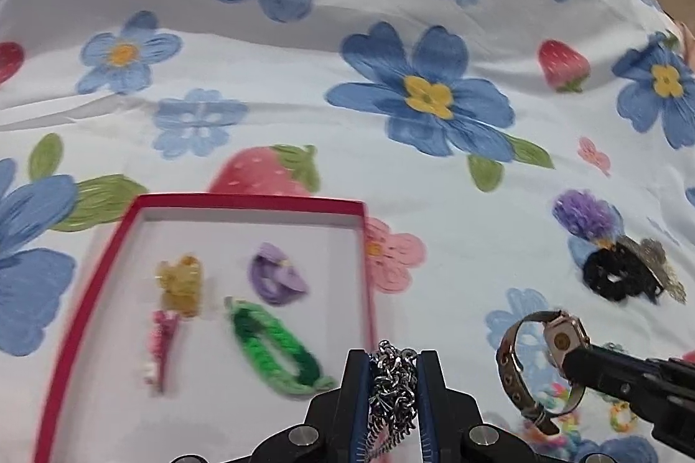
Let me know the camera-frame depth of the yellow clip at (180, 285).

0.245 m, roughly.

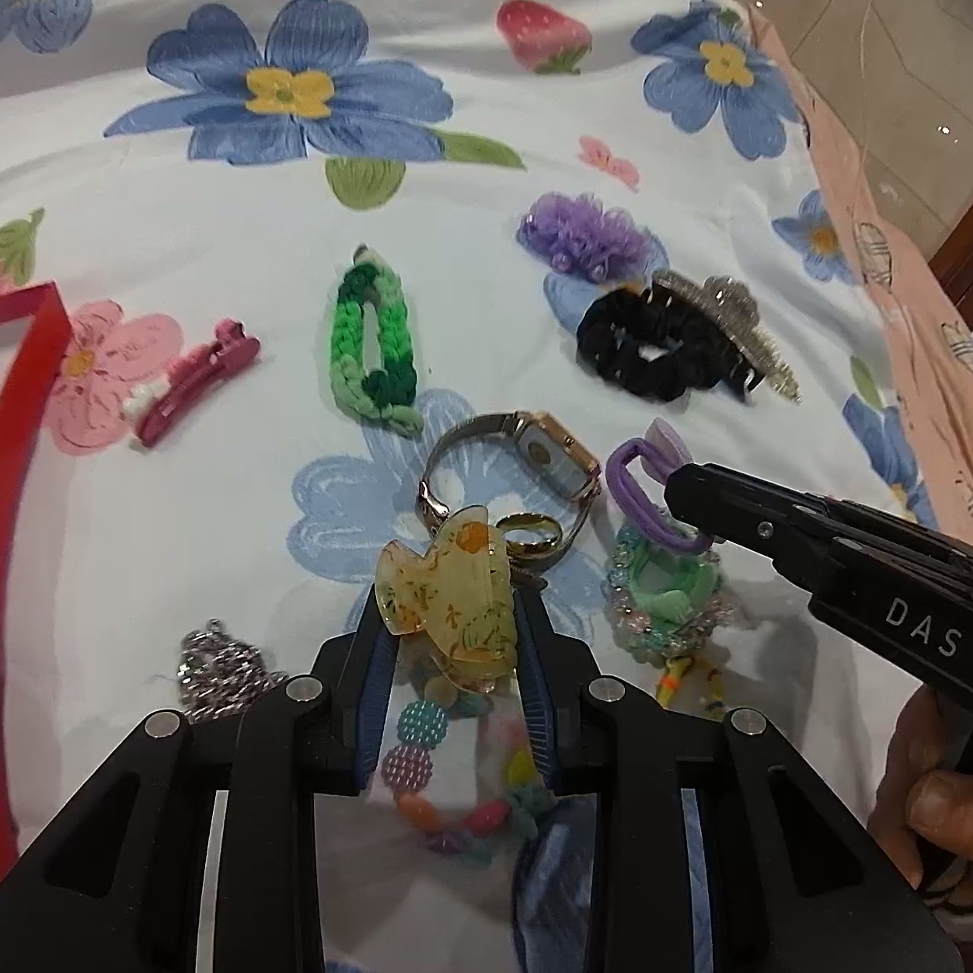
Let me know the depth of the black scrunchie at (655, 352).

0.223 m, roughly.

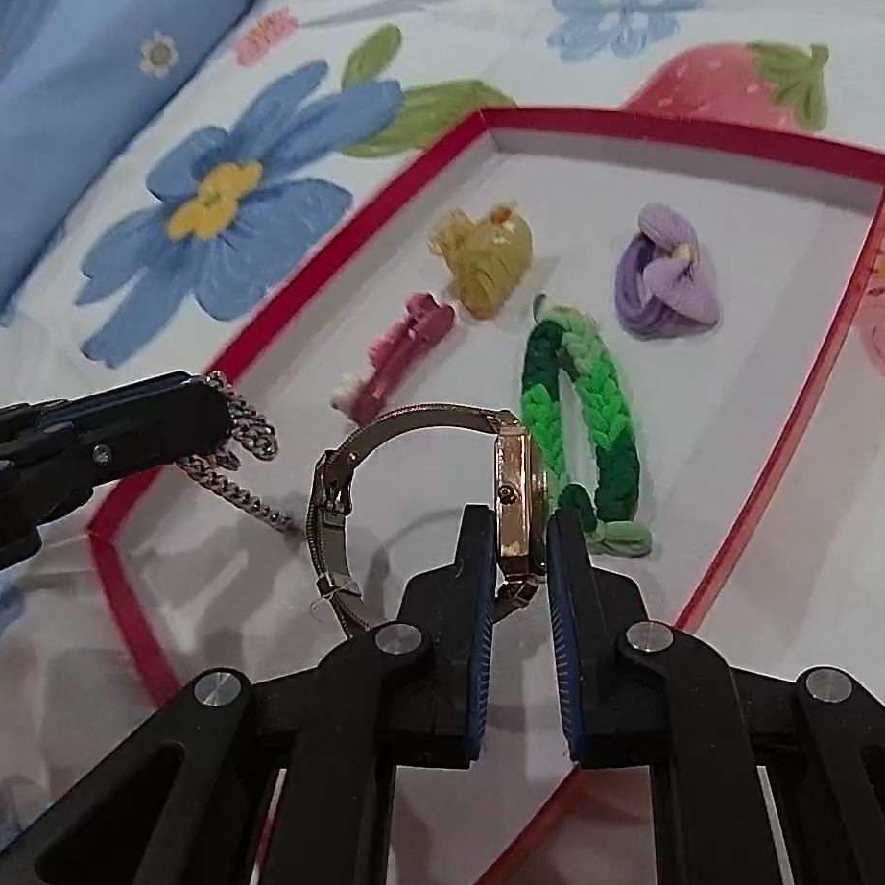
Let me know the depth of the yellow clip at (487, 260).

0.223 m, roughly.

